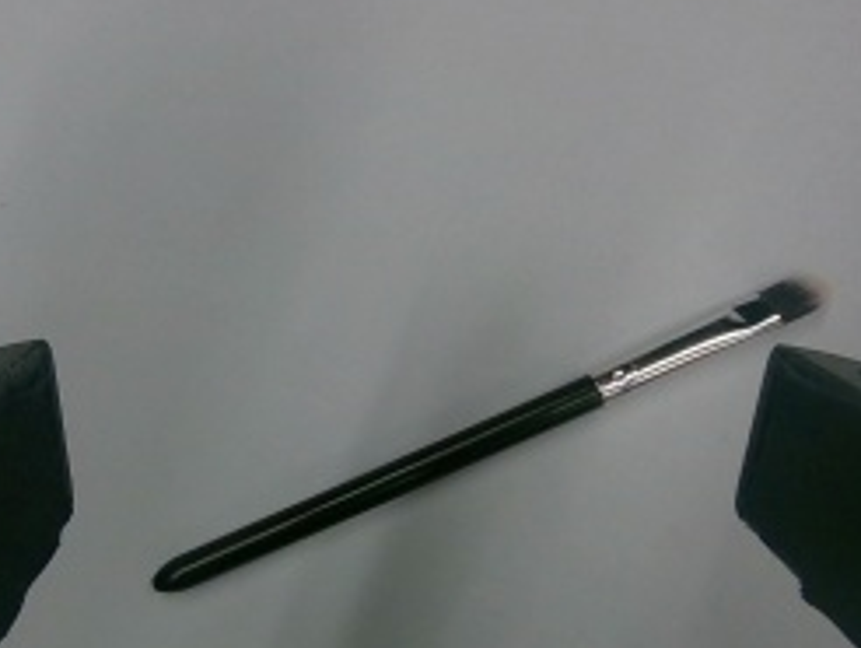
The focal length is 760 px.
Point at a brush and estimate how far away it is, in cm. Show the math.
Location: (484, 443)
Endpoints: (154, 589), (814, 288)
Apparent size = √((814 − 154)² + (589 − 288)²) = 725 px
Real size ≈ 15.9 cm
Distance from the camera = focal length × real size ÷ apparent size = 760 × 15.9 ÷ 725 = 16.7 cm
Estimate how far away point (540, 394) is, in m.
0.167
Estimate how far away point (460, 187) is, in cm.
17.0
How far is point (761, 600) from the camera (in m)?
0.163
